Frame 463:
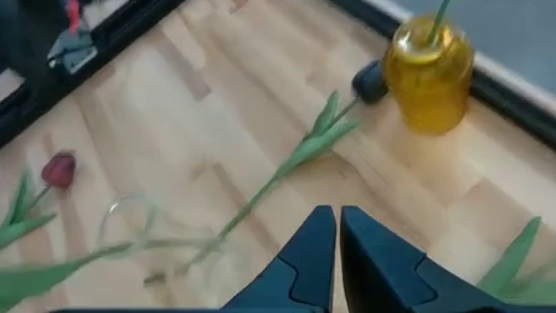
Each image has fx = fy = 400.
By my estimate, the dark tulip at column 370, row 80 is 0.386m from the camera.
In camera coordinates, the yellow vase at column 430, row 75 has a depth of 0.299m.
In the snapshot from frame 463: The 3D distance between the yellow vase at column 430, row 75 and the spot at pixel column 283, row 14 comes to 0.283m.
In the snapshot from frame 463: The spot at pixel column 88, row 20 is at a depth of 0.712m.
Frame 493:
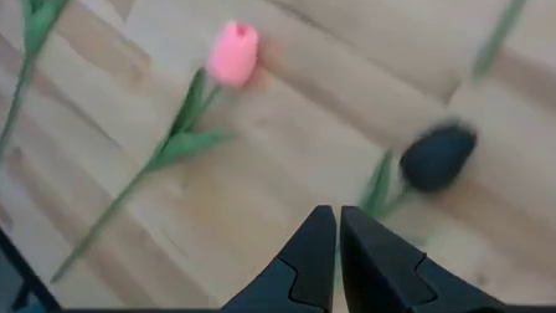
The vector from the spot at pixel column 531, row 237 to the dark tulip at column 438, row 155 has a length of 0.071m.
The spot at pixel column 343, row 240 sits 0.095m from the camera.
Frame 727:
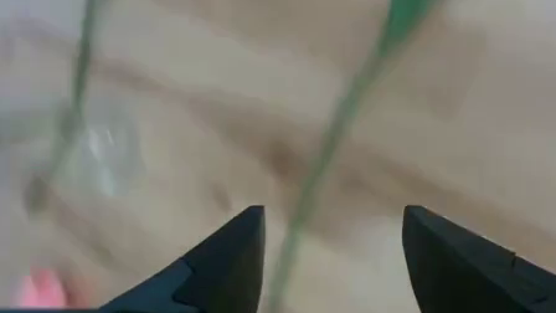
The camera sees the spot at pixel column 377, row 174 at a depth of 0.207m.
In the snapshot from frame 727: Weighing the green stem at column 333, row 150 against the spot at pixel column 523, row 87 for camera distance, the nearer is the spot at pixel column 523, row 87.
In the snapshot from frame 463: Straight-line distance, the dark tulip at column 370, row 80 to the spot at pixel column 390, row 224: 0.140m.
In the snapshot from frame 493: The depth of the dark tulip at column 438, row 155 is 0.221m.
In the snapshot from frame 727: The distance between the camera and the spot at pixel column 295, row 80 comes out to 0.225m.
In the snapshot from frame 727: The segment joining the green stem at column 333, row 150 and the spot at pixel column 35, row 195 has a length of 0.238m.
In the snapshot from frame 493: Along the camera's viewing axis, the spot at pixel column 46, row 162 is 0.440m out.
